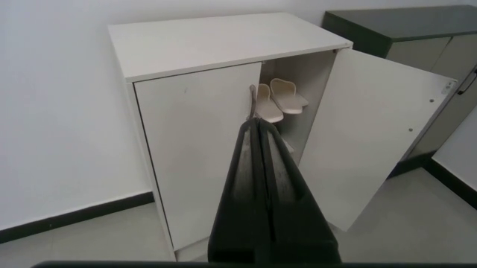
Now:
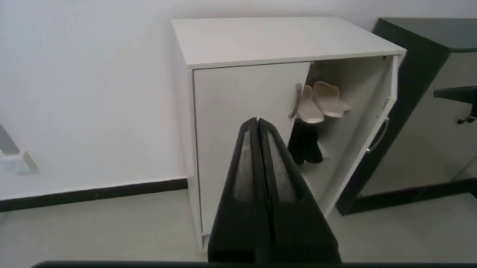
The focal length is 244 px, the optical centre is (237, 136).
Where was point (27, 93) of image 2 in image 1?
out of view
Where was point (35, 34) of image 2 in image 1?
out of view
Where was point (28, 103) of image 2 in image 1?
out of view
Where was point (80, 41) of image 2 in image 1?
out of view
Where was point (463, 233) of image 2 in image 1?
[421, 205]
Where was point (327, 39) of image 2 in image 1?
[272, 39]
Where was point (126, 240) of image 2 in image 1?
out of view
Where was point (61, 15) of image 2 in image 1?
out of view
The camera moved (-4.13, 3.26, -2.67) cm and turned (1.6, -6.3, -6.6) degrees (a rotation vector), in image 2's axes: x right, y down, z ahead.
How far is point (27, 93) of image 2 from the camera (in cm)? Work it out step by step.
In image 1: out of view, so can't triangulate
Estimated depth ≈ 62.4 cm
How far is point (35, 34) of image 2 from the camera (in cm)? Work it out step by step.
In image 1: out of view, so can't triangulate
Estimated depth ≈ 54.7 cm
